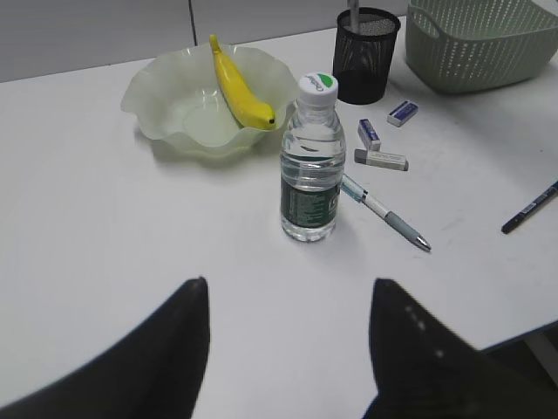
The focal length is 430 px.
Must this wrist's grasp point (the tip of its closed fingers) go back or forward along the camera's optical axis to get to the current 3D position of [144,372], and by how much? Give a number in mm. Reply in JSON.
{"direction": "back", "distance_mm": 46}

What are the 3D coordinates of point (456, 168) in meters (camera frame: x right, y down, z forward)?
(0.210, -0.030, 0.512)

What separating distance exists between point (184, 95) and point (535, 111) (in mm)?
480

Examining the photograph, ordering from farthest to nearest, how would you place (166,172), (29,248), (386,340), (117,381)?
(166,172), (29,248), (386,340), (117,381)

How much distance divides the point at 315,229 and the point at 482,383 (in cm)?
34.7

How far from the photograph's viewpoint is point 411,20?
61.8cm

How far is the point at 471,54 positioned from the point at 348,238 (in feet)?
1.01

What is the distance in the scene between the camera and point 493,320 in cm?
38.0

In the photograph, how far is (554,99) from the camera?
0.61 m

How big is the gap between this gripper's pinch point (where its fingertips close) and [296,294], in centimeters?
28.2

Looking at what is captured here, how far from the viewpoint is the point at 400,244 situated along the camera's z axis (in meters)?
0.43

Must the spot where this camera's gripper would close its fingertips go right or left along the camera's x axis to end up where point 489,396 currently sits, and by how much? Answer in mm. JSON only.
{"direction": "right", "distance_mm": 30}

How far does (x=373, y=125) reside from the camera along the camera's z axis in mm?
568

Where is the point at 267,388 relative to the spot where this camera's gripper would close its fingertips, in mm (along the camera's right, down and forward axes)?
(-12, 118, 220)

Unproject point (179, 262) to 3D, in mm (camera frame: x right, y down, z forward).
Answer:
(-98, 67, 419)

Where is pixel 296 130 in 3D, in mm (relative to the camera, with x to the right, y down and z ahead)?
(14, -51, 350)

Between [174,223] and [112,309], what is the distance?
10.6 centimetres

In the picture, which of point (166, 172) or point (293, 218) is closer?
point (293, 218)

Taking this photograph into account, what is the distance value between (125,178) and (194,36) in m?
0.30

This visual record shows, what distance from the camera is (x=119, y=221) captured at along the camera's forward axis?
0.45m

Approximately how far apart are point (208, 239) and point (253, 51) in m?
0.29

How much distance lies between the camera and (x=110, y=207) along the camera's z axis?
0.47 metres

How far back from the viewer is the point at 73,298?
15.43 inches

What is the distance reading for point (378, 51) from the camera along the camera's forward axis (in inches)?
21.49

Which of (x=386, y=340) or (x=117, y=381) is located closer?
(x=117, y=381)

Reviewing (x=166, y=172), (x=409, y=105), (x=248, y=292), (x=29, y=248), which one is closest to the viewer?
(x=248, y=292)

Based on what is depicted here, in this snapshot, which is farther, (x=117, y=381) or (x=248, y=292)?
(x=248, y=292)
